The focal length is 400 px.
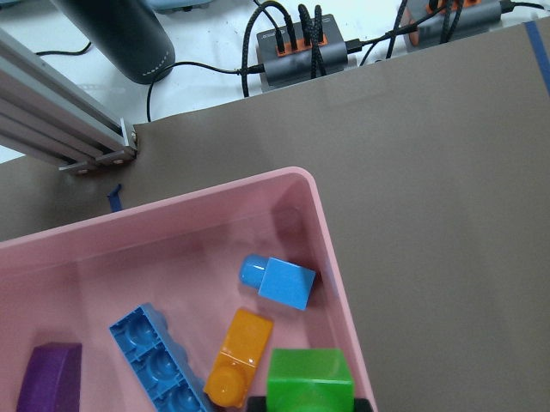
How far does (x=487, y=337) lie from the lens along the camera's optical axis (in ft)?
1.062

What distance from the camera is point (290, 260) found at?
1.121 feet

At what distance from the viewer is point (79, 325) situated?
1.141 feet

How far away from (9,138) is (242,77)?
0.201 m

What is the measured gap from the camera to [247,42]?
14.45 inches

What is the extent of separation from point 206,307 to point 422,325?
0.181 m

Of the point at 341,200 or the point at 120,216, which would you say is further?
the point at 341,200

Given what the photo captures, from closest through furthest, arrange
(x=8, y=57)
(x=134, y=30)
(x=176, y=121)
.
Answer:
(x=8, y=57) → (x=176, y=121) → (x=134, y=30)

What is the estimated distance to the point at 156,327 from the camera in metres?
0.307

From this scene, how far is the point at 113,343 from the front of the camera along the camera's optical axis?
1.126 ft

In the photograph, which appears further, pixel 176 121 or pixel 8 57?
pixel 176 121

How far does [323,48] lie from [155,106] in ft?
0.697

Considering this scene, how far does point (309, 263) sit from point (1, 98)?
0.245m

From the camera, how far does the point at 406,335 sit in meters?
0.329

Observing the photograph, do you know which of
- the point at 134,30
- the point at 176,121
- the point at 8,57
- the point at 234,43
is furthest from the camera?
the point at 234,43

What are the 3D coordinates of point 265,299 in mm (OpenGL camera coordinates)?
(-9, -81, -339)

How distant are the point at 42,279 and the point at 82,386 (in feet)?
0.330

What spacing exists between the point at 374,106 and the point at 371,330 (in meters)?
0.196

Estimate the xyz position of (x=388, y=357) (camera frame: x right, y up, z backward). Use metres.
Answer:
(0.093, -0.126, -0.327)

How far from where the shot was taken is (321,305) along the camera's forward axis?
0.335m

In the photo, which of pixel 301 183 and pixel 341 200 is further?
pixel 341 200

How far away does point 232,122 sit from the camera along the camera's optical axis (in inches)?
14.38

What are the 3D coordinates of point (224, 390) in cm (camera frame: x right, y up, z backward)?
(-3.6, -12.9, -27.5)
